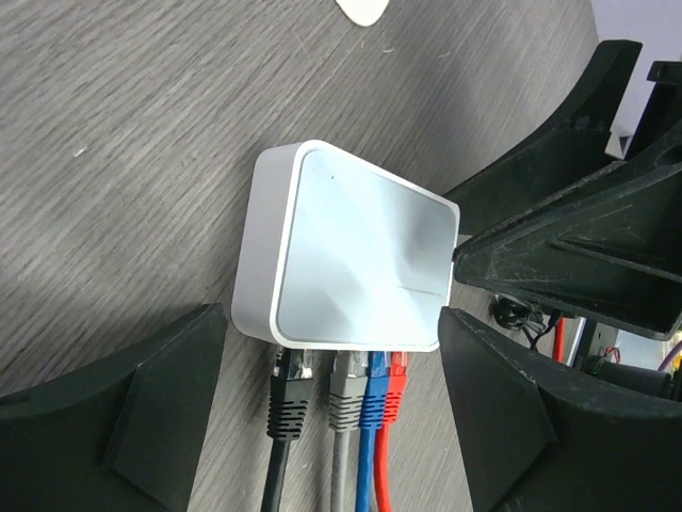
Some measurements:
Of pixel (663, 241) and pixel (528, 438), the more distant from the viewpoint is pixel (663, 241).
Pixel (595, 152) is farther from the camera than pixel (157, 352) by 12.0 cm.
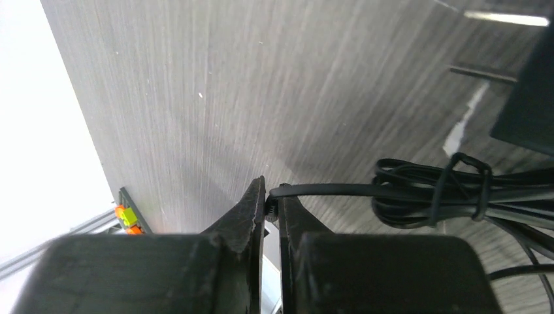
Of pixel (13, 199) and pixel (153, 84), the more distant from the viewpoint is pixel (13, 199).
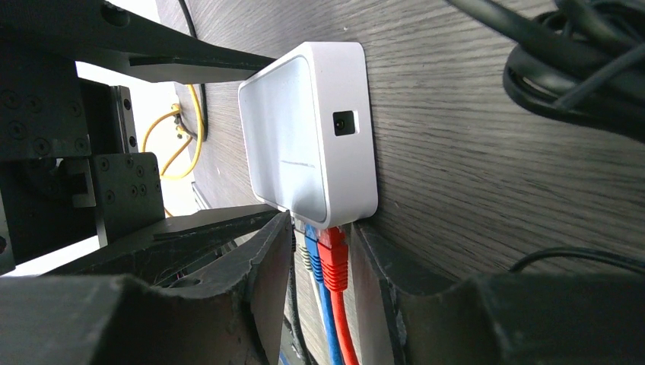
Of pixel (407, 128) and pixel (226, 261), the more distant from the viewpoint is pixel (407, 128).
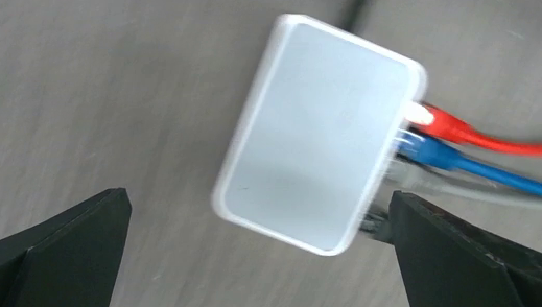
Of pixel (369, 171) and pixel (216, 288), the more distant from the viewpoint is pixel (216, 288).
